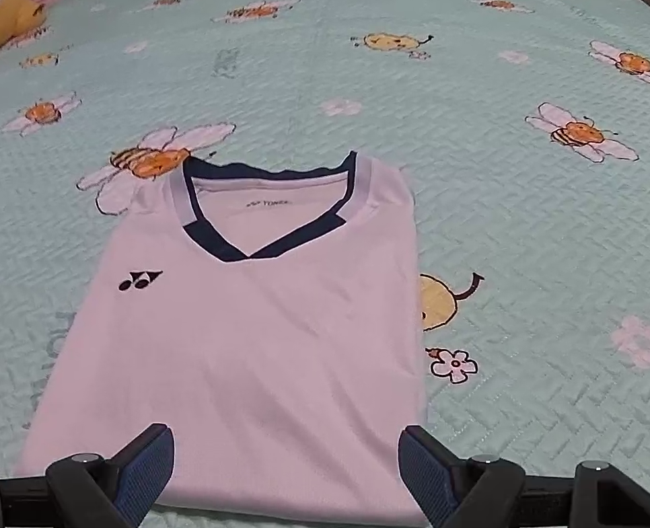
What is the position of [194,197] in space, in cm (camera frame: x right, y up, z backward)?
(-12.4, 6.6, -47.3)

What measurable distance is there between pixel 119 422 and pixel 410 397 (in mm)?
190

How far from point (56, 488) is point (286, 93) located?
24.94 inches

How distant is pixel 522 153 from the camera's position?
0.528 metres

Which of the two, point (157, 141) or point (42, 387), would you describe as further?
point (157, 141)

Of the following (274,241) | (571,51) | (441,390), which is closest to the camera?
(441,390)

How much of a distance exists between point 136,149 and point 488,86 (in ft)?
1.558

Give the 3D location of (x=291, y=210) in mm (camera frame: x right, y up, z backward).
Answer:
(-29, 47, -445)

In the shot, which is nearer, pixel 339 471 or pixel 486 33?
pixel 339 471

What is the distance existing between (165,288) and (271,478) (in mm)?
183

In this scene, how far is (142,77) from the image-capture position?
2.396 feet

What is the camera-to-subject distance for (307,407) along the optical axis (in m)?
0.297

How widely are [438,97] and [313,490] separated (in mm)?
525

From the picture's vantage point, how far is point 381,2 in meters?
0.937

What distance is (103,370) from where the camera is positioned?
0.332m

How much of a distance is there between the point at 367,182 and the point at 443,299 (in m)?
0.142

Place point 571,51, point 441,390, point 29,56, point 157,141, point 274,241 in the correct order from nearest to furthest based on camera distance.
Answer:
point 441,390, point 274,241, point 157,141, point 571,51, point 29,56

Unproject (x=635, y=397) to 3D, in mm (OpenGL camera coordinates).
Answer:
(229, -91, -308)

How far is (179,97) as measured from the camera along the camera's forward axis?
660 millimetres

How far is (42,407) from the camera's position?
307 mm

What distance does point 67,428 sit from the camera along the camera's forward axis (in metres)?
0.297

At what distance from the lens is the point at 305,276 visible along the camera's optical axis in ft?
1.249

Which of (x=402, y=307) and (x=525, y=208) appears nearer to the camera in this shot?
(x=402, y=307)
